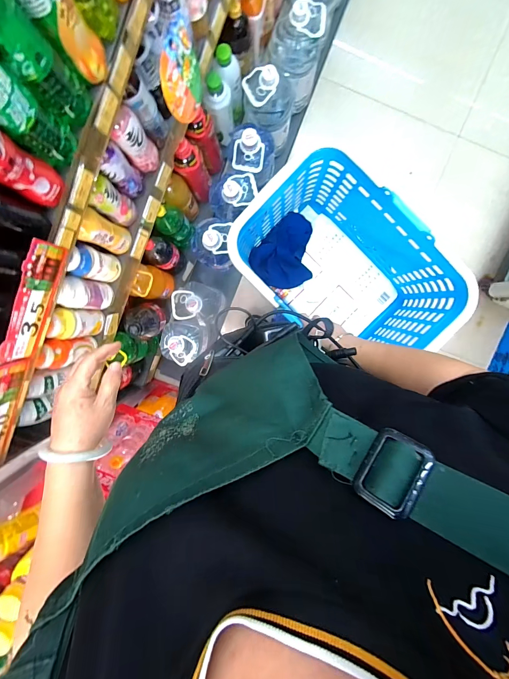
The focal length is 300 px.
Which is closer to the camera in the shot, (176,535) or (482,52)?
(176,535)

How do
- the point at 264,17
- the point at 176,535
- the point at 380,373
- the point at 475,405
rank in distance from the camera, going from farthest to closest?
the point at 264,17 → the point at 380,373 → the point at 475,405 → the point at 176,535

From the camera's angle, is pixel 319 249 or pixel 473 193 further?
pixel 473 193

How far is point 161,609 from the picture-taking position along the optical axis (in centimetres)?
15.8

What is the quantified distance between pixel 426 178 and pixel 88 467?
144.6cm

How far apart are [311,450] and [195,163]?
2.811ft

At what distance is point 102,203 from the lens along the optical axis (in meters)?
0.595

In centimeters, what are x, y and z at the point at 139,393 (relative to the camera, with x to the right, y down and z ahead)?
(-41.7, 19.5, 108.2)

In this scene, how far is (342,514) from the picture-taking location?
157 millimetres

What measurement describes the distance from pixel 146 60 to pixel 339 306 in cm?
63.9

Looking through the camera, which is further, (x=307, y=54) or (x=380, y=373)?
(x=307, y=54)

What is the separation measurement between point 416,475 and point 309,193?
0.678 metres

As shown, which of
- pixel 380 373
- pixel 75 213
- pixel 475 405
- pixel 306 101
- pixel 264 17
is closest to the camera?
pixel 475 405

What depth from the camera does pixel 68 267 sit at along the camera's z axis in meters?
0.576

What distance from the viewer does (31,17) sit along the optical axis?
1.095ft

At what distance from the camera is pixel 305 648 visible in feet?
0.413

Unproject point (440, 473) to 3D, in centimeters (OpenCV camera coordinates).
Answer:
(9.3, 6.7, 14.9)

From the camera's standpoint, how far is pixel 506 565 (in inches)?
4.76

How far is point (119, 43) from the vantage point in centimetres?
44.5

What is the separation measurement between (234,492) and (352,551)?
0.239 feet

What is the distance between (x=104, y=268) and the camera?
0.680 m

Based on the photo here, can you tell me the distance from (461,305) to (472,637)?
57.1 cm

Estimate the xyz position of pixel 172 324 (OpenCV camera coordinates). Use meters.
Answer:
(-0.279, -0.050, 1.020)
